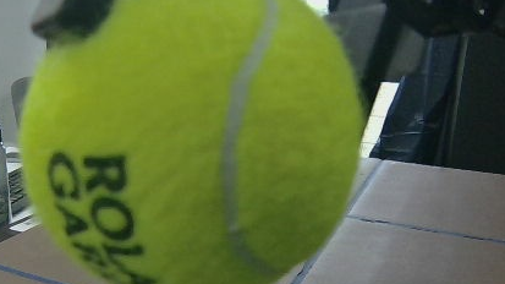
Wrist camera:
Q1. How much jaw opening does the ball seen at (190,132) require?
A1. 8.4cm

